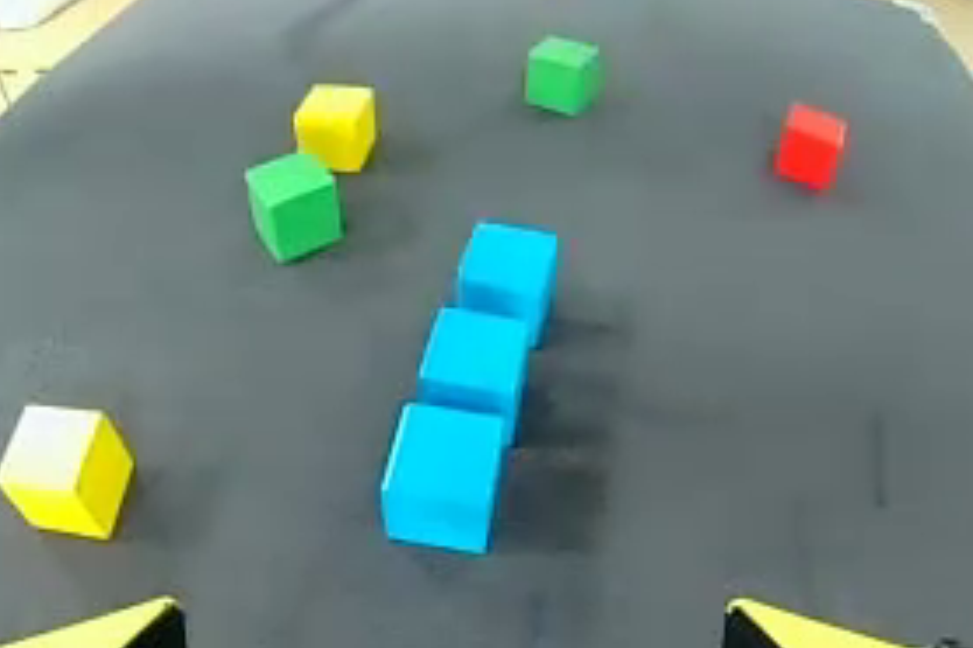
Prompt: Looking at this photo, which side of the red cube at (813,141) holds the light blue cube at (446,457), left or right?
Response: left

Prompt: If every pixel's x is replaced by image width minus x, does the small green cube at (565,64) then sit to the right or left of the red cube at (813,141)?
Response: right

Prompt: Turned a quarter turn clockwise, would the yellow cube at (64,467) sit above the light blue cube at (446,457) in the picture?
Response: yes

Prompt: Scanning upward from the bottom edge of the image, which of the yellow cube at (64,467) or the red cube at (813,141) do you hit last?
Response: the red cube

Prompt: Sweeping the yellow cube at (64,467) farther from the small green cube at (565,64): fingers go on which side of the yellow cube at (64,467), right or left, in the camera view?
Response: right

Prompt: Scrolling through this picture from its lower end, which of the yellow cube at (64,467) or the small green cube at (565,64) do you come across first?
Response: the yellow cube

